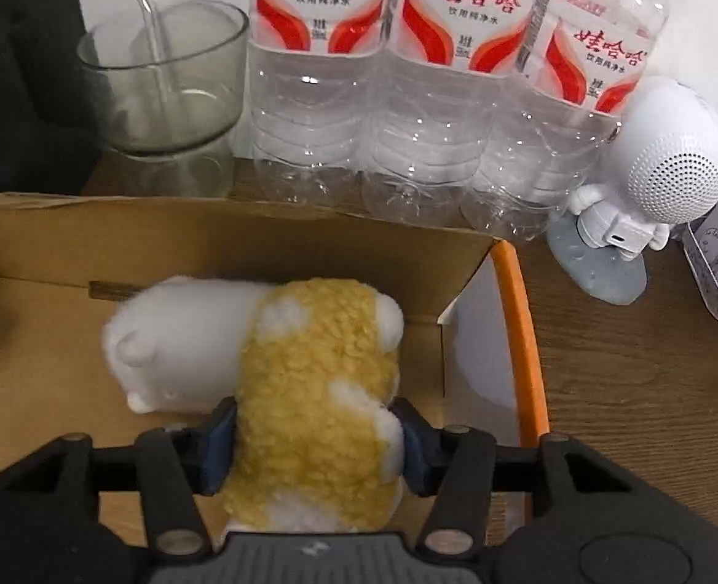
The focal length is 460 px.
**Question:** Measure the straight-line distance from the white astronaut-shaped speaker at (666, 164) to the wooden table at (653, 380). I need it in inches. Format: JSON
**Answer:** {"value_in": 5.0}

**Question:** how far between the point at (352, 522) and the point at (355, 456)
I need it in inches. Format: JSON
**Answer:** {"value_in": 0.7}

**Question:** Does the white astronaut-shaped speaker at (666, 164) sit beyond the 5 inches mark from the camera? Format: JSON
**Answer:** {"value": true}

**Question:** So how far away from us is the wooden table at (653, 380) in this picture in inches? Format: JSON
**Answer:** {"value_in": 9.1}

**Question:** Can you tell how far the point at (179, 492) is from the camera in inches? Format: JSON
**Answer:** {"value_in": 2.6}

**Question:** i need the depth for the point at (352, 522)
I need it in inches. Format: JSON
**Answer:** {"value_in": 4.2}

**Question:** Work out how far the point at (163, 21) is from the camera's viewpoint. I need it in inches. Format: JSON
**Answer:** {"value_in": 7.8}

